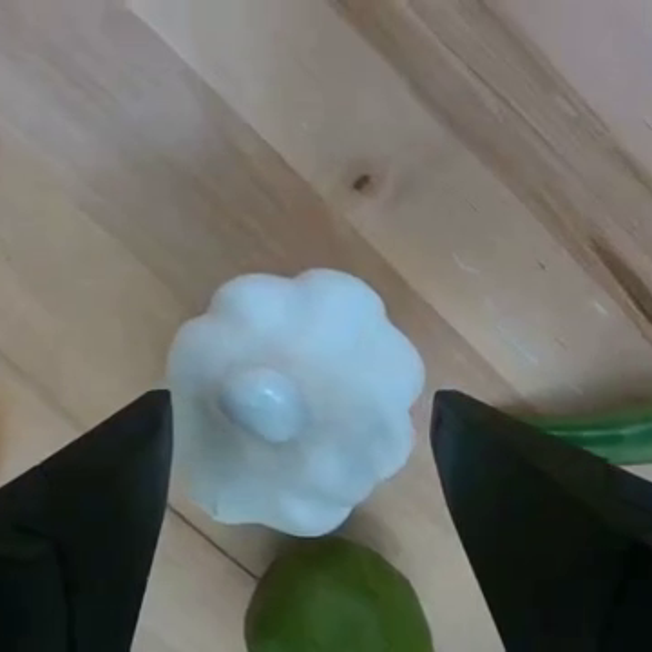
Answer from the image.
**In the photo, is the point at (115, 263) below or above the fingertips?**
Above

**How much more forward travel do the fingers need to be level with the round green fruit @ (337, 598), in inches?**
Around 0.6 in

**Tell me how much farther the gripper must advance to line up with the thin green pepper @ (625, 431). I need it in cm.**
Around 3.6 cm

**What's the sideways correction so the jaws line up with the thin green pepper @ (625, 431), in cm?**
Right by 8.4 cm

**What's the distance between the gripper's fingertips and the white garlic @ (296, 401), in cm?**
Around 0.7 cm

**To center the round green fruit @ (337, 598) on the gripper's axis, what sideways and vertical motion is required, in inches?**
Right by 0.3 in, down by 2.4 in

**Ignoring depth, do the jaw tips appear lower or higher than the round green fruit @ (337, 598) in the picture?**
Higher

